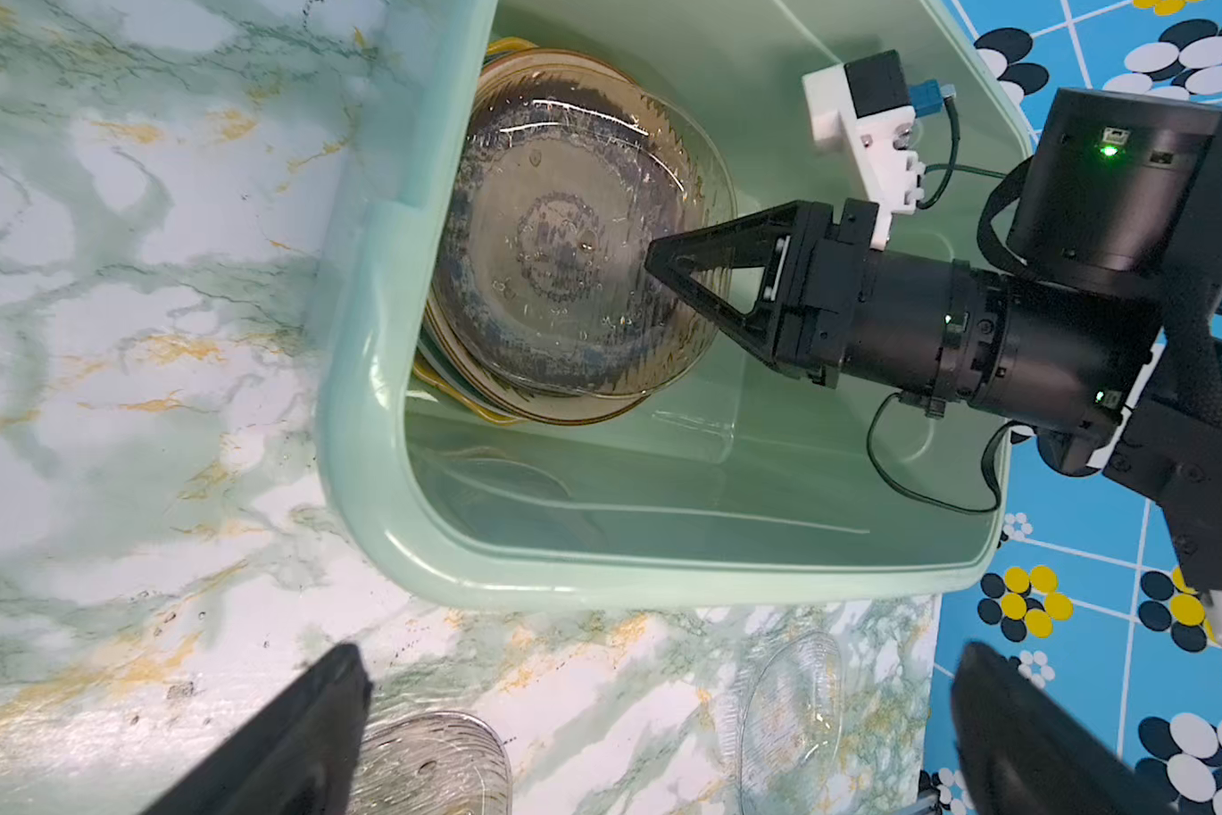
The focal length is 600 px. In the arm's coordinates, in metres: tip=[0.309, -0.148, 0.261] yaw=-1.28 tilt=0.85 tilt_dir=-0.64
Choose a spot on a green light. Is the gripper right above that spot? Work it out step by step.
Green light: at (1107, 151)
Where the gripper would land: (480, 572)
Error right in the picture ~ 0.200 m
Error up in the picture ~ 0.110 m
Picture right, in the arm's axes = (cos(yaw), sin(yaw)) = (cos(-1.28), sin(-1.28)) = (0.287, -0.958)
Picture up, in the arm's axes = (-sin(yaw), cos(yaw)) = (0.958, 0.287)
Move = error right * picture right + error up * picture up = 0.200 * (0.287, -0.958) + 0.110 * (0.958, 0.287) = (0.163, -0.160) m
New position = tip + move = (0.309, -0.148) + (0.163, -0.160) = (0.472, -0.308) m
Length of the move = sqrt(0.163**2 + (-0.160)**2) = 0.228 m
Lined up (within 0.02 m)? 0.228 >= 0.02, so no
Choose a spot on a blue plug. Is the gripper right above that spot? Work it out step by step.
Blue plug: at (926, 97)
Where the gripper would land: (480, 572)
Error right in the picture ~ 0.222 m
Error up in the picture ~ 0.154 m
Picture right, in the arm's axes = (cos(yaw), sin(yaw)) = (cos(-1.28), sin(-1.28)) = (0.287, -0.958)
Picture up, in the arm's axes = (-sin(yaw), cos(yaw)) = (0.958, 0.287)
Move = error right * picture right + error up * picture up = 0.222 * (0.287, -0.958) + 0.154 * (0.958, 0.287) = (0.211, -0.168) m
New position = tip + move = (0.309, -0.148) + (0.211, -0.168) = (0.520, -0.316) m
Length of the move = sqrt(0.211**2 + (-0.168)**2) = 0.270 m
Lined up (within 0.02 m)? 0.270 >= 0.02, so no
